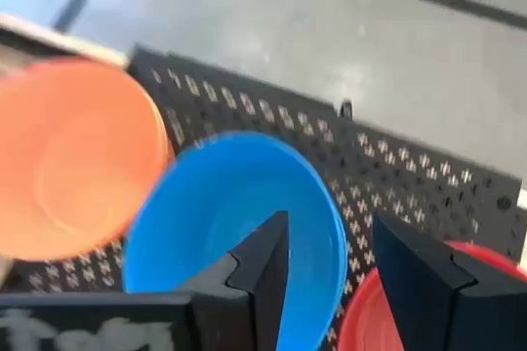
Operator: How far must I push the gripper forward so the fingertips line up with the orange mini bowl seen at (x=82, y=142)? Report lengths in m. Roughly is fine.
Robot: About 0.12 m, forward only.
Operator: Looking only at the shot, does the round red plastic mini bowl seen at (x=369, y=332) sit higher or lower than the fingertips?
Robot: The round red plastic mini bowl seen at (x=369, y=332) is lower in the shot.
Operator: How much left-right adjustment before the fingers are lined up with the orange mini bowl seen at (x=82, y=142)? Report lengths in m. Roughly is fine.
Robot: My estimate is 0.17 m left.
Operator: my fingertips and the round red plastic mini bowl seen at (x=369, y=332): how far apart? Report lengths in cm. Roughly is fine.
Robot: Close to 11 cm.
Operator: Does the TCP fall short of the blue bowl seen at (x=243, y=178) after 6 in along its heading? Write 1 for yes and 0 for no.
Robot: 0
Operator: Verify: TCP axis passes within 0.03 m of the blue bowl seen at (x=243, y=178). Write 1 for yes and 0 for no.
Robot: 0
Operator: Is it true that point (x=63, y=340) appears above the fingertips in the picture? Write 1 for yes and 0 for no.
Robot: 0.
